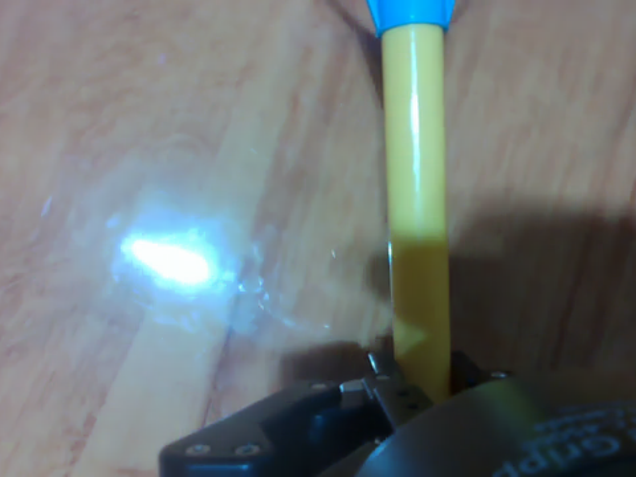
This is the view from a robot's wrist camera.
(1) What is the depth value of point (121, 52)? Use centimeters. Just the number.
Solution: 27.3
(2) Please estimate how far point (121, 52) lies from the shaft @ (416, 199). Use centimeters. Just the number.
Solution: 16.6
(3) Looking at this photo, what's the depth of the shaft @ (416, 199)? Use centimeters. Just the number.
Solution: 18.5
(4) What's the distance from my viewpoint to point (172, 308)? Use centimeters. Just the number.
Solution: 27.0
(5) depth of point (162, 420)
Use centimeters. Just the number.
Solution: 26.7
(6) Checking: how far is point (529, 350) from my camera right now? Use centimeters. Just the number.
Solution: 28.3
